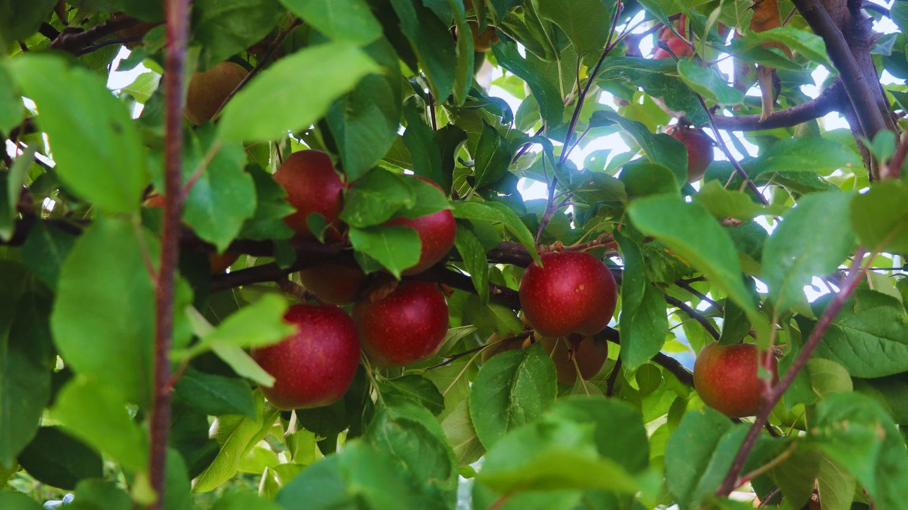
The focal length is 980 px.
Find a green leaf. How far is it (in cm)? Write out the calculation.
Pixel: (111, 306)
Edge pixels: (104, 218), (113, 386)
Apparent size = √((113 - 104)² + (386 - 218)²) = 168 px
True size ≈ 7.1 cm
Depth = focal length · true size / apparent size = 980 · 7.1 / 168 = 41.4 cm
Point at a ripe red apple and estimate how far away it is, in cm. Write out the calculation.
Pixel: (311, 359)
Edge pixels: (279, 408), (342, 311)
Apparent size = √((342 - 279)² + (408 - 311)²) = 116 px
True size ≈ 8.0 cm
Depth = focal length · true size / apparent size = 980 · 8.0 / 116 = 67.6 cm
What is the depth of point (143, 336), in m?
0.42
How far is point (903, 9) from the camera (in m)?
0.83
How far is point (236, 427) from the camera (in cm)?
87.5
